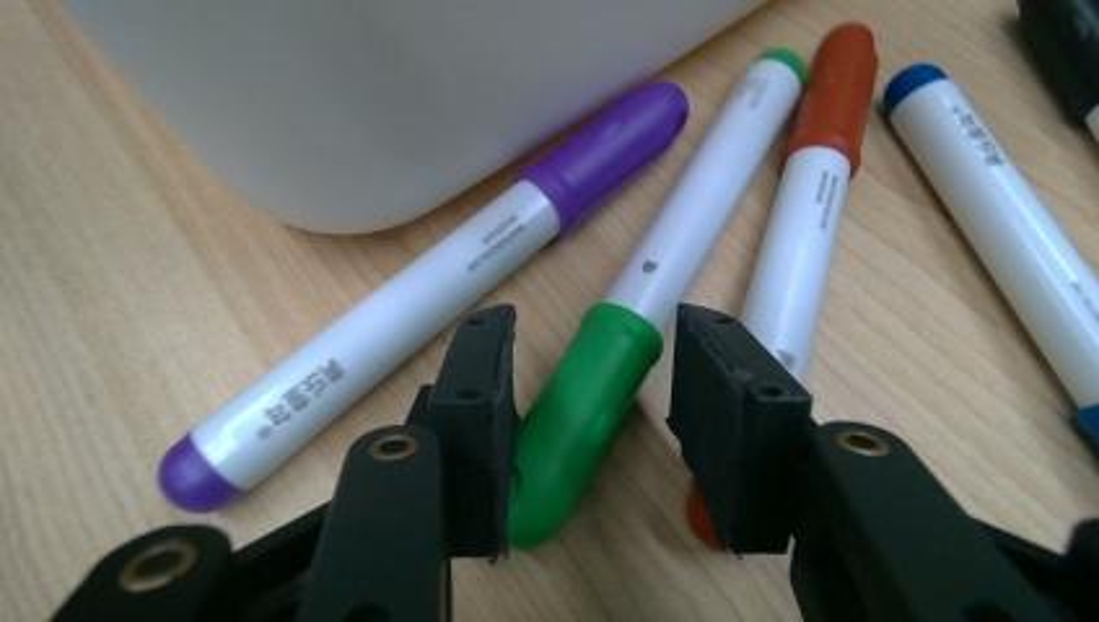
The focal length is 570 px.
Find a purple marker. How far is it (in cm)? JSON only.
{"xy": [239, 447], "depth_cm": 9.8}
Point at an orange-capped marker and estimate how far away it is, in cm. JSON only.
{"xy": [781, 312], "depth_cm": 11.3}
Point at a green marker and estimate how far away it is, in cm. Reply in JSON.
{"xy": [613, 356], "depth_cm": 10.5}
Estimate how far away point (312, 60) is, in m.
0.079
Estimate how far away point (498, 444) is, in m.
0.071
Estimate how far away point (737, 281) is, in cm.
13.1
